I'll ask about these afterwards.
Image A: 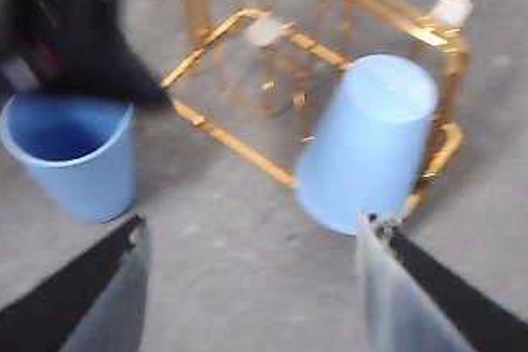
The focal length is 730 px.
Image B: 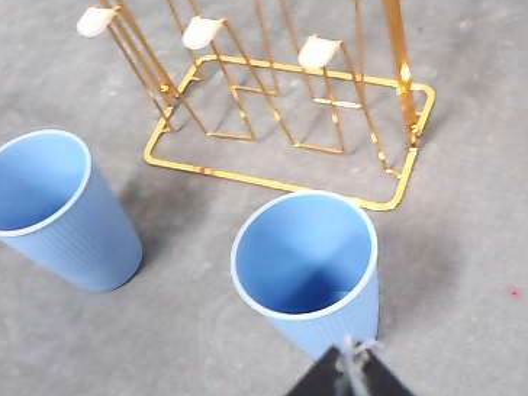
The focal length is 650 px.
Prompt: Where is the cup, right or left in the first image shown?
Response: Left

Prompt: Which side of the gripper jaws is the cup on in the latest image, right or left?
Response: Left

